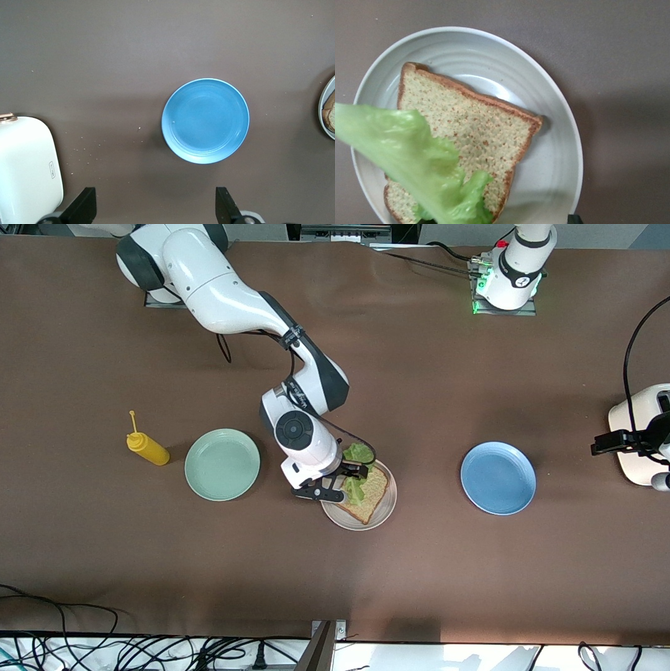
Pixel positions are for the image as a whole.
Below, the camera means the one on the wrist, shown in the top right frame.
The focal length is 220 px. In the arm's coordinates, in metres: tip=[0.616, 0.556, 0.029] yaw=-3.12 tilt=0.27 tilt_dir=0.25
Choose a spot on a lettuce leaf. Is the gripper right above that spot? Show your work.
Lettuce leaf: pixel (443, 190)
Going straight down, the gripper lands at: (516, 201)
Gap right in the image: about -0.028 m
Gap up in the image: about 0.035 m
Image right, in the arm's axes = (cos(yaw), sin(yaw)) = (cos(-3.12), sin(-3.12)) = (-1.000, -0.022)
Image up, in the arm's axes = (-sin(yaw), cos(yaw)) = (0.022, -1.000)
Move = gap right * image right + gap up * image up = -0.028 * (-1.000, -0.022) + 0.035 * (0.022, -1.000) = (0.029, -0.034) m
Goal = tip + move = (0.616, 0.556) + (0.029, -0.034) = (0.645, 0.522) m
Distance to move = sqrt(0.029^2 + (-0.034)^2) = 0.045 m
Lined up (within 0.02 m)? 0.045 >= 0.02, so no
